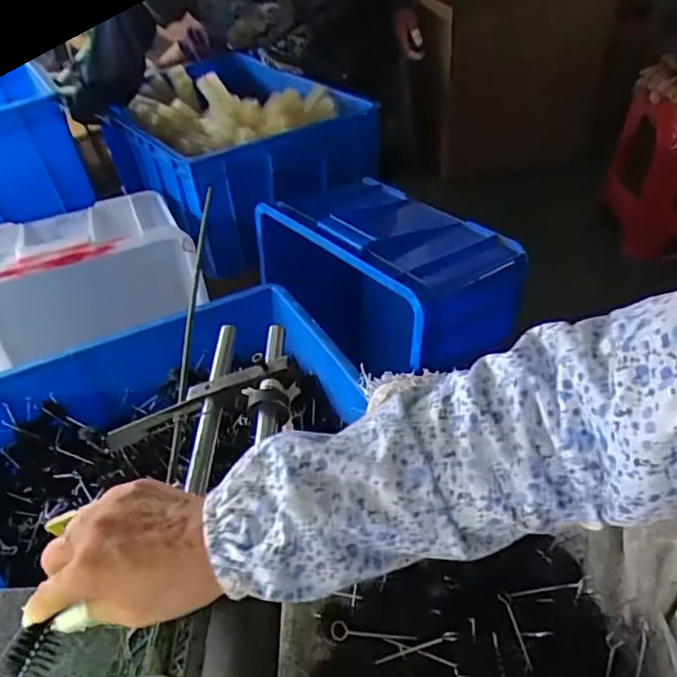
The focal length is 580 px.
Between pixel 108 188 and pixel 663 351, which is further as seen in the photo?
pixel 108 188

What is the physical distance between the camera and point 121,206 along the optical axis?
3.519 ft

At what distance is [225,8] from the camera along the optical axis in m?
1.09

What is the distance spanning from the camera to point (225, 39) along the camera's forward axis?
1.16 meters

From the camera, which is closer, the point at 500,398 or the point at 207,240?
the point at 500,398

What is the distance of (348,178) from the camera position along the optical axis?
1.07 meters

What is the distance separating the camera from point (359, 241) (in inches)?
33.55

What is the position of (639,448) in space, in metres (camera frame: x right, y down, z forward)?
(0.128, 0.047, 0.248)

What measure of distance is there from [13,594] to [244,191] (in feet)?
2.30

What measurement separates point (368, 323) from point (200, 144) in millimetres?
475

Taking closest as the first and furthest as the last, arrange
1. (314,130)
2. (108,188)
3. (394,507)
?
(394,507) → (314,130) → (108,188)

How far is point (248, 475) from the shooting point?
0.32m

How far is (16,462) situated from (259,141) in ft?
2.00

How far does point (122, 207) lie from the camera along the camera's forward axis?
3.517 ft

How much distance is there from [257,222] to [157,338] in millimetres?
265

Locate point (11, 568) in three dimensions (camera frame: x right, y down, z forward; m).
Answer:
(-0.397, 0.280, 0.710)

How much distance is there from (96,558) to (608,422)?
259 mm

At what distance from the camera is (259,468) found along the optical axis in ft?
1.04

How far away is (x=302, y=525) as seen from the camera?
0.957 ft

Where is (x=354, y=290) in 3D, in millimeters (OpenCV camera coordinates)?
(30, -93, 1136)

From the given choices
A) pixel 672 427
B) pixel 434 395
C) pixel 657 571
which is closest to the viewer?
pixel 672 427

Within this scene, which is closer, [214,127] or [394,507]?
[394,507]

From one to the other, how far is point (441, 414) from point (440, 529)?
60 mm
